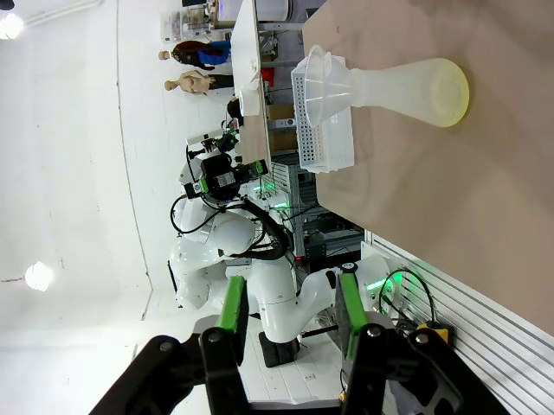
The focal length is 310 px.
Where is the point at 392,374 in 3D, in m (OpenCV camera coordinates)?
(0.040, 0.056, 0.094)

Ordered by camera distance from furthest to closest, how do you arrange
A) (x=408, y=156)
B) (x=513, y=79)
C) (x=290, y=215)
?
1. (x=290, y=215)
2. (x=408, y=156)
3. (x=513, y=79)

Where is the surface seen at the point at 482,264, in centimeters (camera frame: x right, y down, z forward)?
(29.5, 7.5, 38.3)

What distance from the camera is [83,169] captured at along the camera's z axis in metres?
3.796

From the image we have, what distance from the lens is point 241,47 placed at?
1967 mm

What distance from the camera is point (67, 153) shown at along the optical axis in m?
3.669

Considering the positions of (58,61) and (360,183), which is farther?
(58,61)

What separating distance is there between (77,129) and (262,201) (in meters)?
3.308

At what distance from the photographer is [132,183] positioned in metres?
4.064

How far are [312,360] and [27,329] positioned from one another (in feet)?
12.973

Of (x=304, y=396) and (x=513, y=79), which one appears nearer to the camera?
(x=513, y=79)

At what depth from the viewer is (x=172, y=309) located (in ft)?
13.300

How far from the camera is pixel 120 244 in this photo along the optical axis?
13.759ft

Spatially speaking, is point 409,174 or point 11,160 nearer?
point 409,174

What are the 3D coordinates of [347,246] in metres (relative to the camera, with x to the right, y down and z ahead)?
(0.487, 0.244, 2.167)

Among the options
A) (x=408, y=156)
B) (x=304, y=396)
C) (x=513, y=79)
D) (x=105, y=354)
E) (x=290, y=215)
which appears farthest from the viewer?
(x=105, y=354)

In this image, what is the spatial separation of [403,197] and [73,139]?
14.742 feet

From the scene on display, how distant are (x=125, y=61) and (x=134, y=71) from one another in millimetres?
210

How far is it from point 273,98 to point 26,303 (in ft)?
16.279

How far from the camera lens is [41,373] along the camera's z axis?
255.6cm

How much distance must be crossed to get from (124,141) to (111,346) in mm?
2704

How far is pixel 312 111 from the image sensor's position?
0.381 metres

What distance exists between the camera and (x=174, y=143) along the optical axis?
13.507 feet
